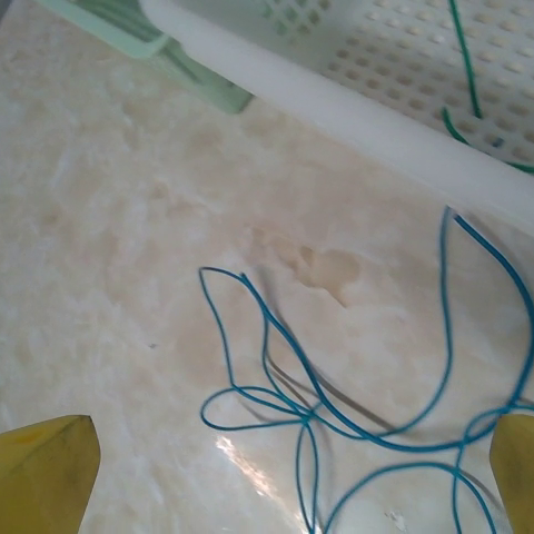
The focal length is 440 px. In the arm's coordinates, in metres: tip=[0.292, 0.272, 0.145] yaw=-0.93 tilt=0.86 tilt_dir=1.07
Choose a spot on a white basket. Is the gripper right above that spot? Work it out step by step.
White basket: at (367, 69)
Going straight down, the gripper lands at: (415, 421)
Gap right in the picture ≈ -0.008 m
Gap up in the picture ≈ 0.198 m
Picture right, in the arm's axes = (cos(yaw), sin(yaw)) = (cos(-0.93), sin(-0.93)) = (0.598, -0.802)
Picture up, in the arm's axes = (-sin(yaw), cos(yaw)) = (0.802, 0.598)
Move = gap right * picture right + gap up * picture up = -0.008 * (0.598, -0.802) + 0.198 * (0.802, 0.598) = (0.154, 0.125) m
Goal = tip + move = (0.292, 0.272) + (0.154, 0.125) = (0.446, 0.397) m
Distance to move = sqrt(0.154^2 + 0.125^2) = 0.198 m
Lined up (within 0.02 m)? 0.198 >= 0.02, so no
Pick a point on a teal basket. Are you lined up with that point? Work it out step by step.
Teal basket: at (108, 21)
Going straight down, the gripper lands at: (415, 421)
Gap right in the picture ≈ -0.140 m
Gap up in the picture ≈ 0.223 m
Picture right, in the arm's axes = (cos(yaw), sin(yaw)) = (cos(-0.93), sin(-0.93)) = (0.598, -0.802)
Picture up, in the arm's axes = (-sin(yaw), cos(yaw)) = (0.802, 0.598)
Move = gap right * picture right + gap up * picture up = -0.140 * (0.598, -0.802) + 0.223 * (0.802, 0.598) = (0.095, 0.246) m
Goal = tip + move = (0.292, 0.272) + (0.095, 0.246) = (0.387, 0.518) m
Distance to move = sqrt(0.095^2 + 0.246^2) = 0.264 m
Lined up (within 0.02 m)? 0.264 >= 0.02, so no
